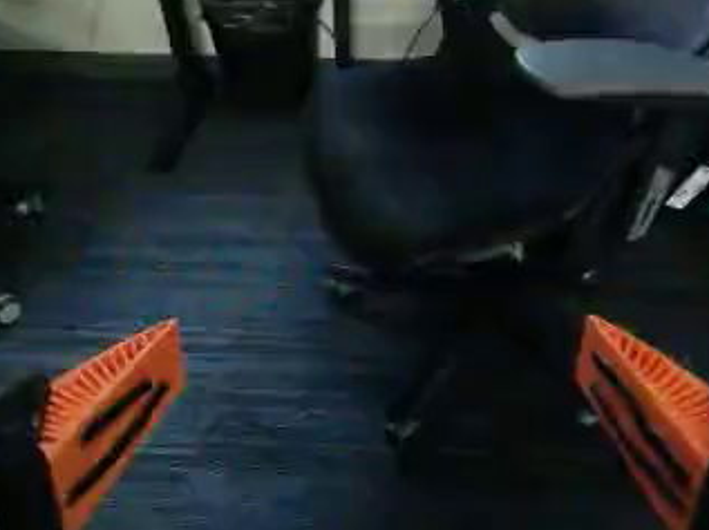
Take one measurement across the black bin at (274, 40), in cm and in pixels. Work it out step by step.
Real size ≈ 32.4 cm
Edge pixels: (213, 40), (316, 40)
Size in the image = 316 − 213 = 103 px
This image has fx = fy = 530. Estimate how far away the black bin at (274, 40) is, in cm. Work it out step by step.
Depth = focal length × real size ÷ size in the image = 530 × 32.4 ÷ 103 = 166.7 cm
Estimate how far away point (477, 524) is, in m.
0.900
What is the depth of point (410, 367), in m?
1.126
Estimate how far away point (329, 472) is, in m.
0.964
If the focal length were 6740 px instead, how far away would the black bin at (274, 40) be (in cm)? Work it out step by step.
Depth = focal length × real size ÷ size in the image = 6740 × 32.4 ÷ 103 = 2120.2 cm
